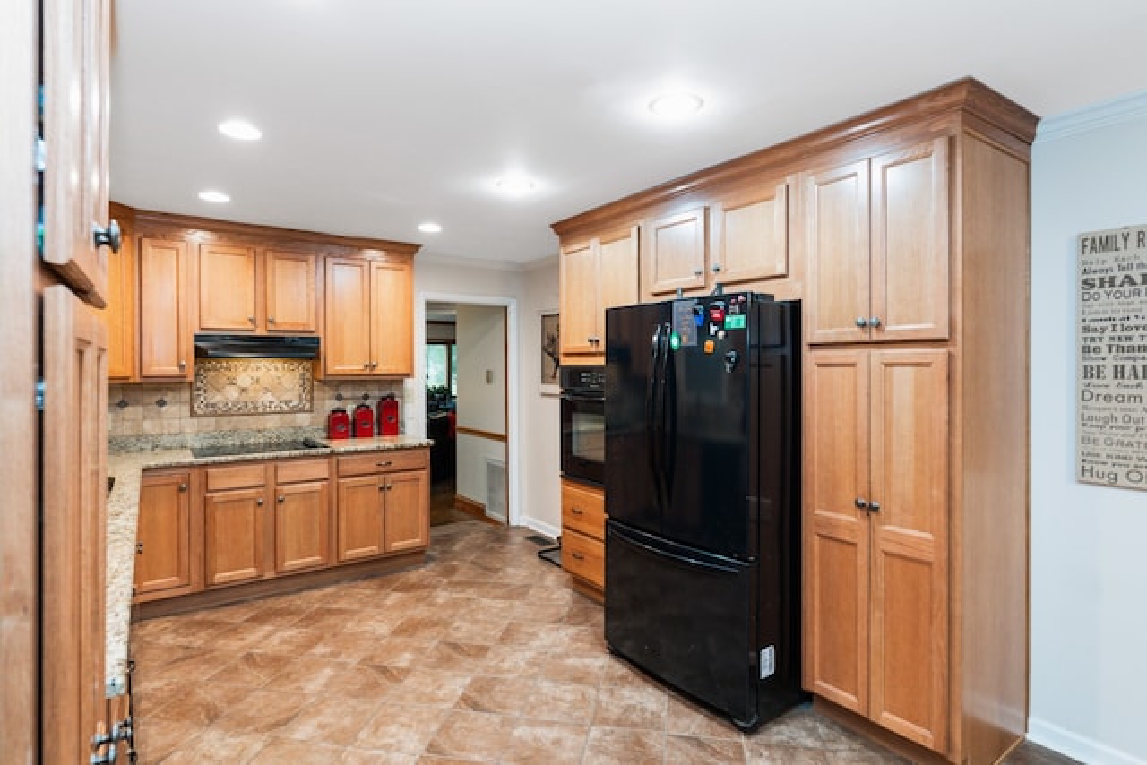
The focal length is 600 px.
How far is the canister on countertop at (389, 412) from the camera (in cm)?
466.2
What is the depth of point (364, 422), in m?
4.562
